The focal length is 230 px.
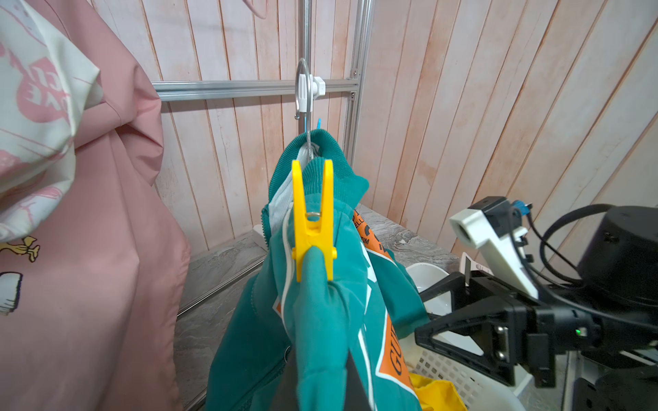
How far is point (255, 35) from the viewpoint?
539mm

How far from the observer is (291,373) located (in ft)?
0.236

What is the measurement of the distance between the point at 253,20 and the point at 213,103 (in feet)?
0.653

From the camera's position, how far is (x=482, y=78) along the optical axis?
55.9 centimetres

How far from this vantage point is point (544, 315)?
0.188 metres

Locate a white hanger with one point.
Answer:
(307, 92)

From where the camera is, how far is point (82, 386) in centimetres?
15.1

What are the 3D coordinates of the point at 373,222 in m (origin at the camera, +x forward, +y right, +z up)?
(0.775, 0.167, -0.038)

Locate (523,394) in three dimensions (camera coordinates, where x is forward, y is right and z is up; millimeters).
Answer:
(390, 340, -291)

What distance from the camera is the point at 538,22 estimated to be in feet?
1.540

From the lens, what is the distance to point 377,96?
2.496 ft

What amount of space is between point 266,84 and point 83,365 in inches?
22.04

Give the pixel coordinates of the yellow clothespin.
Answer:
[313,220]

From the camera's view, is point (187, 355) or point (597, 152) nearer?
point (187, 355)

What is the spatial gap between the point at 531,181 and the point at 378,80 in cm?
49.4

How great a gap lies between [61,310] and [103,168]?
0.494ft

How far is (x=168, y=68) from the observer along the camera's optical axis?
455 millimetres

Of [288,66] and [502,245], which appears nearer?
[502,245]

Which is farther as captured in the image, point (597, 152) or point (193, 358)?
point (597, 152)
